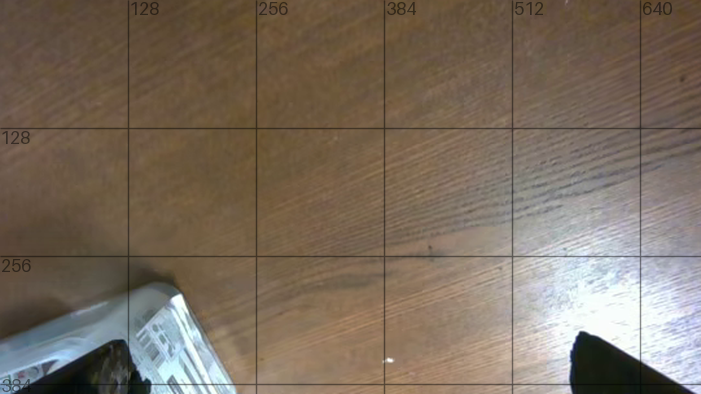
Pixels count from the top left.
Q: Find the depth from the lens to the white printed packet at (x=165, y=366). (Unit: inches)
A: 9.3 inches
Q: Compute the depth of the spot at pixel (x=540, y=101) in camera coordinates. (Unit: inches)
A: 9.7 inches
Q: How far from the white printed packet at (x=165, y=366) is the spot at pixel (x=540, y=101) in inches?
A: 10.5 inches
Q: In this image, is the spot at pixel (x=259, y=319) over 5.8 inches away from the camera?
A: yes
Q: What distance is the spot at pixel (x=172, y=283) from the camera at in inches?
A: 11.4 inches
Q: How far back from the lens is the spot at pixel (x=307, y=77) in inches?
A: 9.8 inches
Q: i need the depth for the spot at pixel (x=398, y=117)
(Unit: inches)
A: 9.9 inches
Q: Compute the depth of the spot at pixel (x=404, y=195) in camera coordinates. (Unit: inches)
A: 10.4 inches
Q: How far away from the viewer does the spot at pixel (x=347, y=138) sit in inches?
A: 10.1 inches
